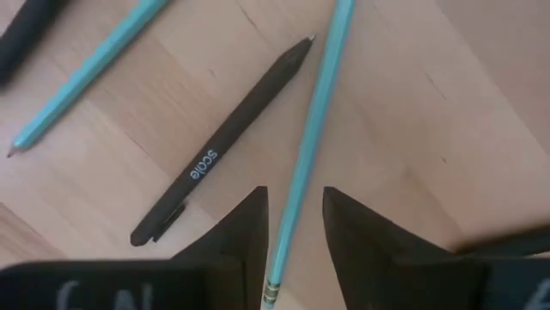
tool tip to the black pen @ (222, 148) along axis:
2.8 cm
